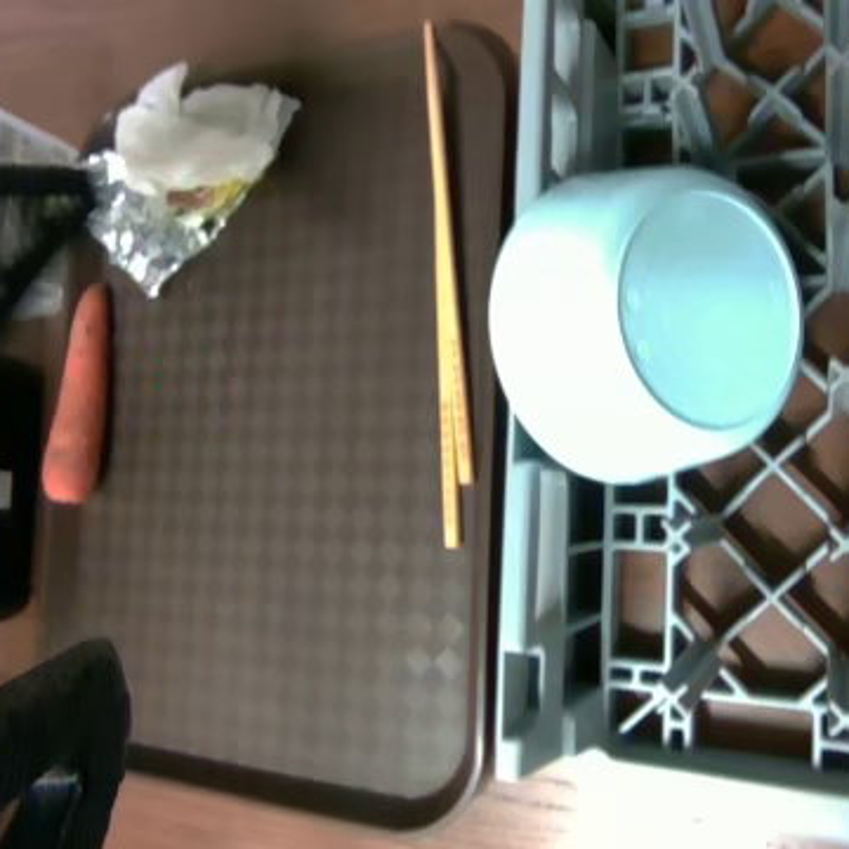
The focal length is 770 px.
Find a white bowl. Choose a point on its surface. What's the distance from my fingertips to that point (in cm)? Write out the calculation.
Where the fingertips would meet: pixel (531, 701), depth ≈ 9.5 cm
White bowl: pixel (647, 303), depth ≈ 23.6 cm
Forward = object depth - fingertip depth = 23.6 - 9.5 = 14.1 cm
Right of the fingertips ≈ 3.6 cm
Down from the fingertips ≈ -7.1 cm
Total distance = √(forward² + right² + down²) = √(14.1² + 3.6² + (-7.1)²) = 16.2 cm
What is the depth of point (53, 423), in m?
0.49
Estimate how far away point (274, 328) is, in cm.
43.5
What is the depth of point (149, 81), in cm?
46.4
